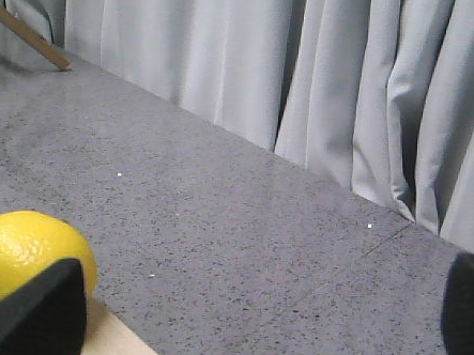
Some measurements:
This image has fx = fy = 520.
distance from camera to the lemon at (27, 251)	0.296 metres.
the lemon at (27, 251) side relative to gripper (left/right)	Left.
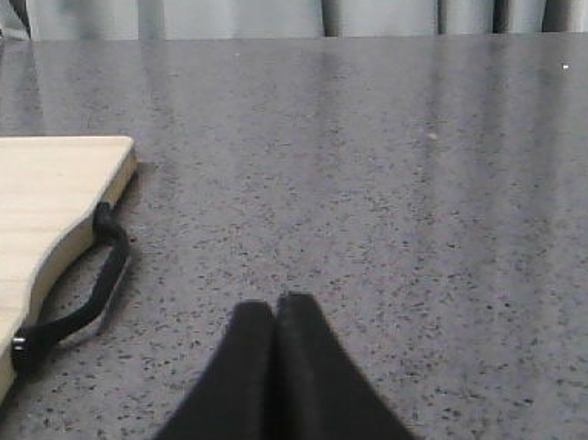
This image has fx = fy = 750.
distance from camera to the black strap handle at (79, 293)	0.315 metres.
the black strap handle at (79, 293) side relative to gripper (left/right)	Left.
